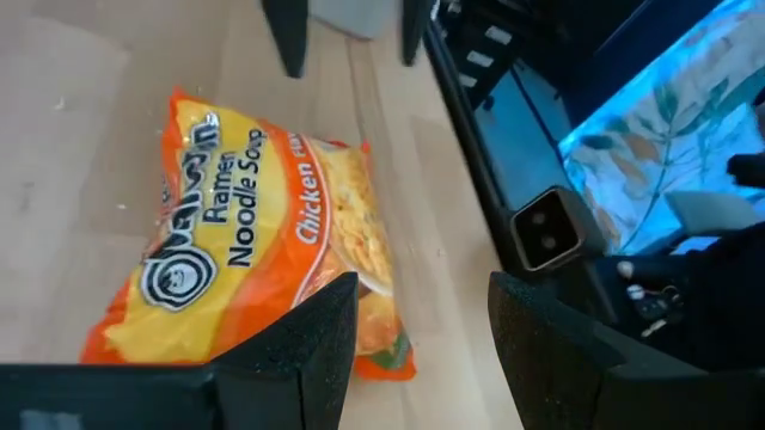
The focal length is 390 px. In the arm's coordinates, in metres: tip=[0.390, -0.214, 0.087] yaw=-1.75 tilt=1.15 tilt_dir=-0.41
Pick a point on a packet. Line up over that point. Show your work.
Packet: pixel (271, 225)
Spot straight below the gripper: (316, 386)
Error right in the image ~ -0.040 m
Error up in the image ~ 0.042 m
Image right, in the arm's axes = (cos(yaw), sin(yaw)) = (cos(-1.75), sin(-1.75)) = (-0.178, -0.984)
Image up, in the arm's axes = (-sin(yaw), cos(yaw)) = (0.984, -0.178)
Move = error right * image right + error up * image up = -0.040 * (-0.178, -0.984) + 0.042 * (0.984, -0.178) = (0.048, 0.032) m
New position = tip + move = (0.390, -0.214) + (0.048, 0.032) = (0.438, -0.182) m
Distance to move = sqrt(0.048**2 + 0.032**2) = 0.058 m
Already lined up (within 0.02 m)? 0.058 >= 0.02, so no
